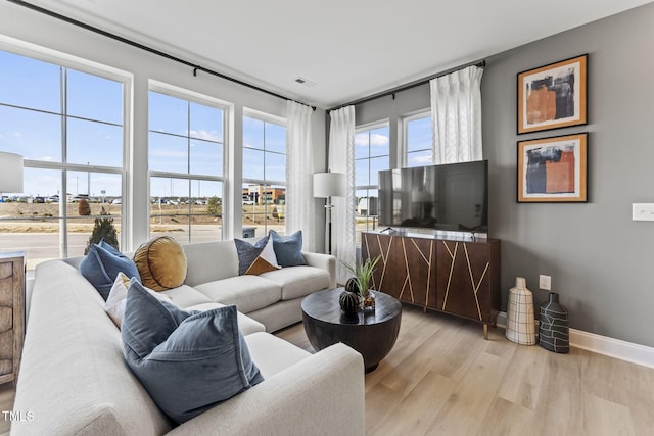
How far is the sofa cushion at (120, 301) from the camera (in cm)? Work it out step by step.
Edge pixels: (117, 274), (171, 302)
Physical span ≈ 26.5 cm
Span in pixels = √((171 − 117)² + (302 − 274)²) = 61 px
Focal length ≈ 290 px
Depth = focal length × physical span ÷ span in pixels = 290 × 26.5 ÷ 61 = 126.0 cm
